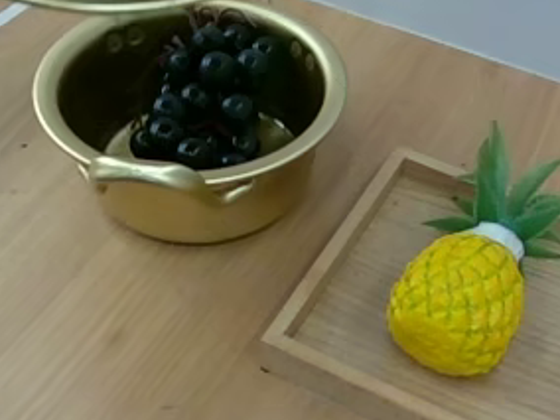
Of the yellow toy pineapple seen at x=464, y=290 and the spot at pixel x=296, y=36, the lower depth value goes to the yellow toy pineapple seen at x=464, y=290.
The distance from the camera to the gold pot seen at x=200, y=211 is 40.2 cm.
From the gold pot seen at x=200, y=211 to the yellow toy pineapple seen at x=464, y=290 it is 14.5 cm.
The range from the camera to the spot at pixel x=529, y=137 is 50.2 cm.
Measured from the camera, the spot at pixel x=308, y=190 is 46.9 cm away.
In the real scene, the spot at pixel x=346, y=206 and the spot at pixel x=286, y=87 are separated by 8.3 cm, point to point.
